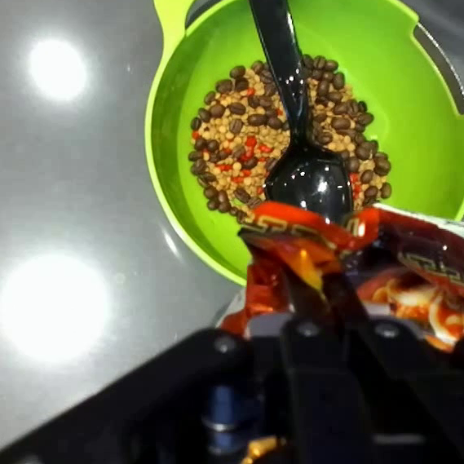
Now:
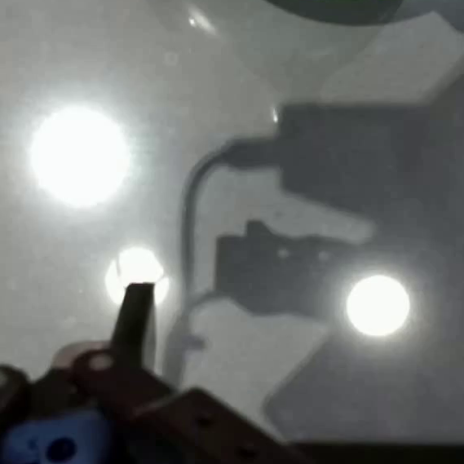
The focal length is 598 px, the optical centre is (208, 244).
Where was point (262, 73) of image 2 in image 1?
[195, 296]
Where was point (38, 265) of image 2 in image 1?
out of view
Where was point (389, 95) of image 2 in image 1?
hidden
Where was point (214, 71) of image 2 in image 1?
[156, 291]
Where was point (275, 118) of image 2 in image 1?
hidden
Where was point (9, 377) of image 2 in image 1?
on the gripper
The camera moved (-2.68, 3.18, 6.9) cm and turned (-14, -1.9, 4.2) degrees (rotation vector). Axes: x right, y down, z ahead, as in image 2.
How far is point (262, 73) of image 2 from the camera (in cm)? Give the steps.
Same point in image 1: (195, 296)
Lens distortion: small
Corrected for the turn = (195, 296) rotated by (14, 1.9, -4.2) degrees = (213, 149)
Disparity in y = 149 − 73 = 76 px
Pixels from centre = 149 − 244 = -95 px
Depth = (focal length × move down − pixels from centre × move ahead) ÷ disparity = (598 × 3.18 − (-95) × 6.9) ÷ 76 = (1901.64 − (-655.5)) ÷ 76 = 2557.14 ÷ 76 = 33.6 cm
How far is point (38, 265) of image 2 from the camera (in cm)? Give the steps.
Same point in image 1: out of view, so can't triangulate
Depth by eye ≈ 34.8 cm
